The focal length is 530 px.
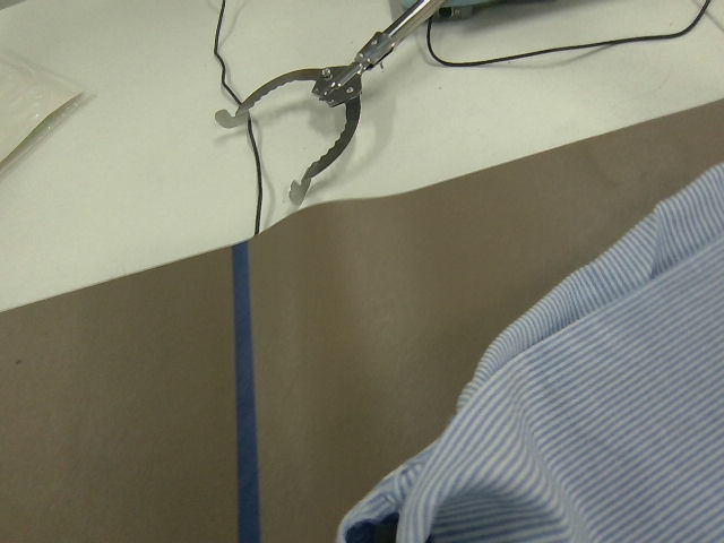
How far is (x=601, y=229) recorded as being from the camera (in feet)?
0.876

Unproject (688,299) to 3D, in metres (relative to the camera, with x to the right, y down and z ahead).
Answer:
(0.152, 0.011, 0.245)

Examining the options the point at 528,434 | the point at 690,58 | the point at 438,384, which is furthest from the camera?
the point at 690,58

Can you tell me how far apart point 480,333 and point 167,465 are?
160 mm

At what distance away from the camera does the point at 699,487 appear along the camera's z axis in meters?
0.214

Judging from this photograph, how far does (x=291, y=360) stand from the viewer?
0.263 meters

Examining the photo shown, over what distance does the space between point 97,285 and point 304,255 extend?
5.19 inches

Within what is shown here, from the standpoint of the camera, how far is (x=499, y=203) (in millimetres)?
291

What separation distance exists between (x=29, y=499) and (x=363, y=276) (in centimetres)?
19.6

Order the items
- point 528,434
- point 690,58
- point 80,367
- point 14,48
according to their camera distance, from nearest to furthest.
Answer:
point 528,434
point 80,367
point 690,58
point 14,48

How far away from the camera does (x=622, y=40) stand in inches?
18.73

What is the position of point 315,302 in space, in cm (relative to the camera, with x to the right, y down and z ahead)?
(-2.5, 1.5, 27.8)

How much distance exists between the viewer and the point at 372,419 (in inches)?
9.44

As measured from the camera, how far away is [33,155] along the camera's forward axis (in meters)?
0.540

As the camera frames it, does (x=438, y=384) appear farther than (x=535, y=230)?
No

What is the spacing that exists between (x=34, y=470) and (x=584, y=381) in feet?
0.883

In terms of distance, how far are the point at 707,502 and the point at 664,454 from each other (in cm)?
2.3

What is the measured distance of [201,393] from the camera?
26.4 centimetres

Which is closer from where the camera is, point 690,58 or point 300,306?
point 300,306

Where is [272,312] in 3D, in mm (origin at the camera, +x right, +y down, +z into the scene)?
(-48, 20, 280)

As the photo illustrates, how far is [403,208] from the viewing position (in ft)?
0.991

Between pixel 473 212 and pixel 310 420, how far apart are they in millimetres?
141
